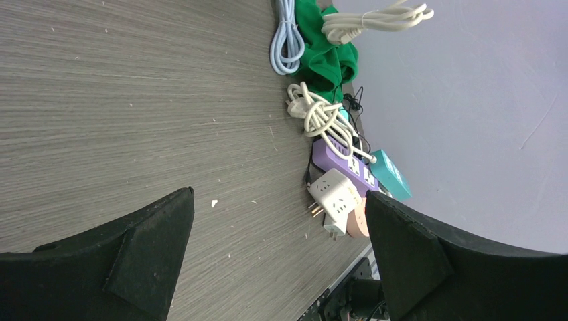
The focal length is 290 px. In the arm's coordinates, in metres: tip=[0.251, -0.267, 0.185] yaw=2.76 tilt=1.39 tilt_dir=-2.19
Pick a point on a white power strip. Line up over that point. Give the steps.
White power strip: pixel (332, 190)
Spot straight below the gripper: (123, 231)
Offset right in the image: about 0.263 m
Offset up in the image: about 0.091 m
Image right, in the arm's axes = (cos(yaw), sin(yaw)) = (cos(2.76), sin(2.76)) = (-0.928, 0.372)
Image up, in the arm's axes = (-sin(yaw), cos(yaw)) = (-0.372, -0.928)
Move = offset right * image right + offset up * image up = 0.263 * (-0.928, 0.372) + 0.091 * (-0.372, -0.928) = (-0.278, 0.013) m
New position = tip + move = (0.251, -0.267) + (-0.278, 0.013) = (-0.027, -0.254) m
Distance to move = sqrt((-0.278)^2 + 0.013^2) = 0.278 m
Already lined up (within 0.02 m)? 0.278 >= 0.02, so no
